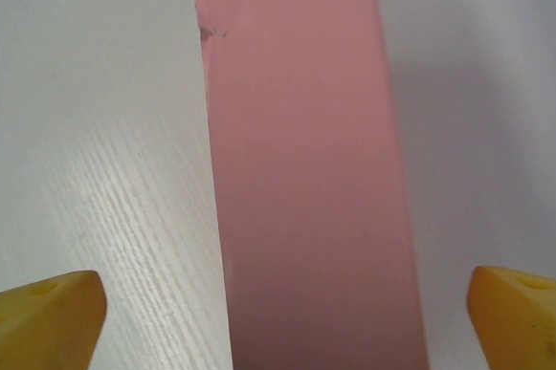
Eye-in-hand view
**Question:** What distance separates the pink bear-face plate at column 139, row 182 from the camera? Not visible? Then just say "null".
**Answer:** null

**Question:** Work out how far the gripper fingertips are from the box at column 303, row 173. Not visible? Then just say "null".
**Answer:** 35mm

